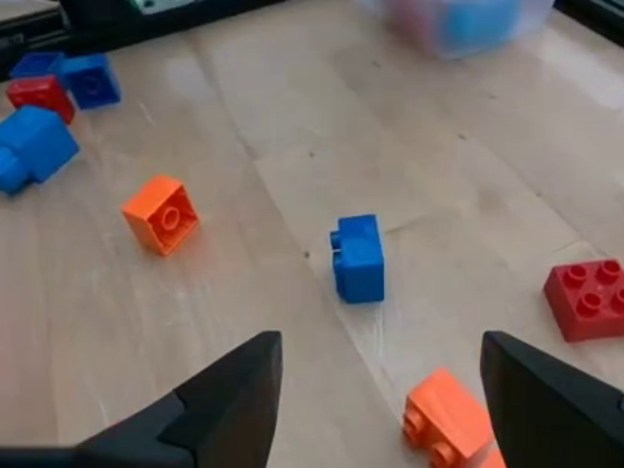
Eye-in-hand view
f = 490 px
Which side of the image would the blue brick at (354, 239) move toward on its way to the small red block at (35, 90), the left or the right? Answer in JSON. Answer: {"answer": "left"}
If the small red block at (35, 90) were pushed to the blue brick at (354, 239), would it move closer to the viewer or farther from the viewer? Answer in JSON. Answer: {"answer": "closer"}
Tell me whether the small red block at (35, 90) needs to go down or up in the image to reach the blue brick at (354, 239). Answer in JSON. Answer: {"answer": "down"}
